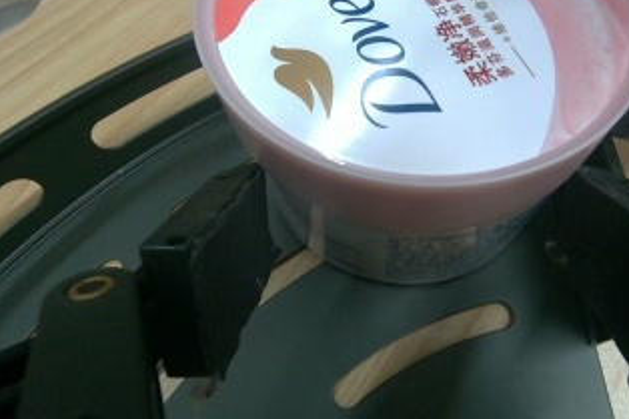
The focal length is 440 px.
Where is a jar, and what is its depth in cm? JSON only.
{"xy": [421, 67], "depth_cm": 7.3}
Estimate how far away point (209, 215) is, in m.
0.075
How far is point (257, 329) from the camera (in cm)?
13.2
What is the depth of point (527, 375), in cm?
12.3
